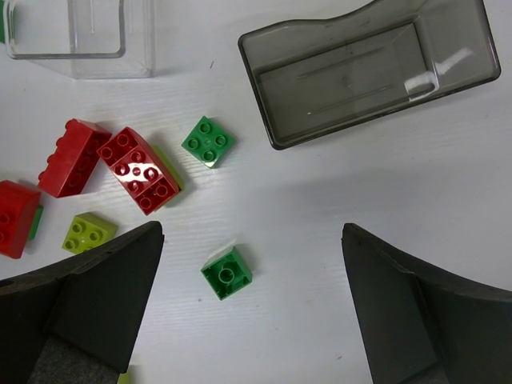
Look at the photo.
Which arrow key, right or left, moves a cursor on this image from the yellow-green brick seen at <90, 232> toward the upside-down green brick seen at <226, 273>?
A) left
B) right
B
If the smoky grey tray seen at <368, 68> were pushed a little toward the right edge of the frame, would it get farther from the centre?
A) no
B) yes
B
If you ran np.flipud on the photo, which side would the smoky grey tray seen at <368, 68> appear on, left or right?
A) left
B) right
B
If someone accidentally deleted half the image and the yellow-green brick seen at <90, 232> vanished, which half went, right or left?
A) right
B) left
B
